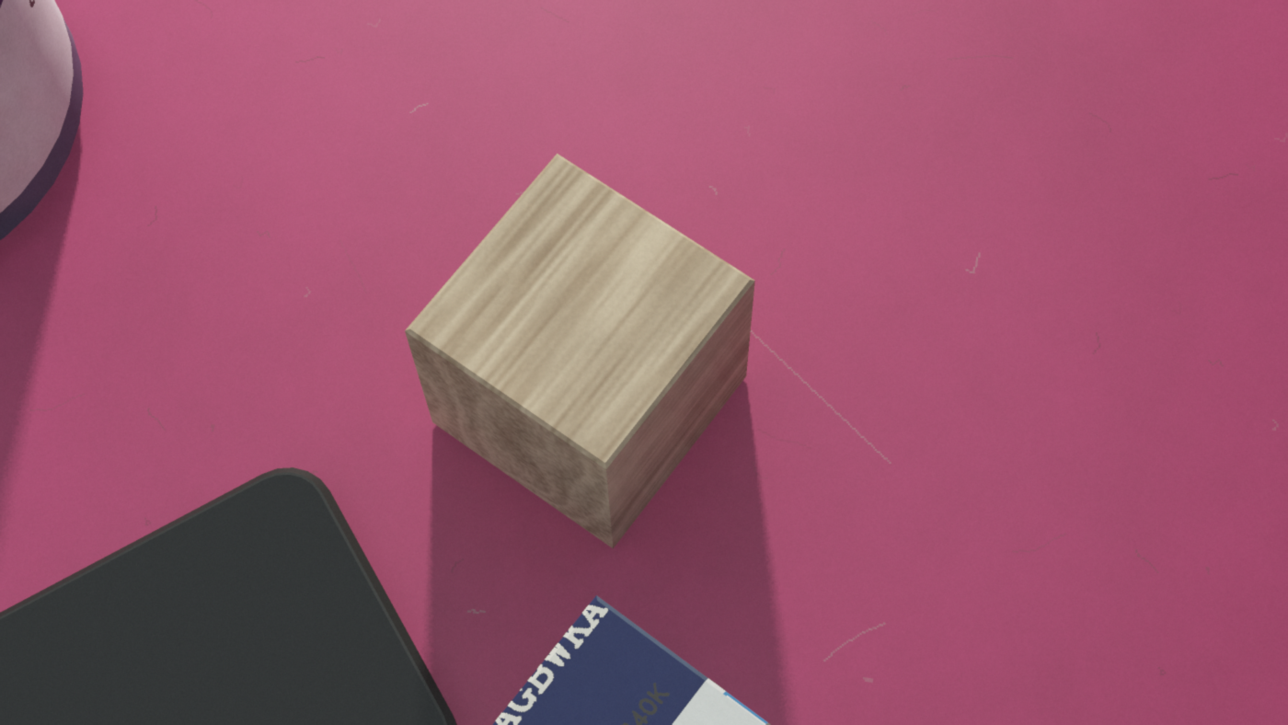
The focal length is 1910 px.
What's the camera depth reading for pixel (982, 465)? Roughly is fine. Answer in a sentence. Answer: The camera is 0.36 m from pixel (982, 465).
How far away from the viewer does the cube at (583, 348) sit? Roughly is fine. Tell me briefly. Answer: Close to 0.33 m.
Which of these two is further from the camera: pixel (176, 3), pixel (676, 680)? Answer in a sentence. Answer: It's pixel (176, 3).
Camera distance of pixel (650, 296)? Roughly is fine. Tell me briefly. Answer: Approximately 0.33 m.
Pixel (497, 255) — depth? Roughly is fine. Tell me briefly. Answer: Maybe 0.34 m.
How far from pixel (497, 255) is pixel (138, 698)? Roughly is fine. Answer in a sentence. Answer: The distance is about 0.10 m.
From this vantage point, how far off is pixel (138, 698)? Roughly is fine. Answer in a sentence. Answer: I'd estimate 0.34 m.
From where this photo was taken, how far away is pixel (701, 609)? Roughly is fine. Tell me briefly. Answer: Close to 0.35 m.
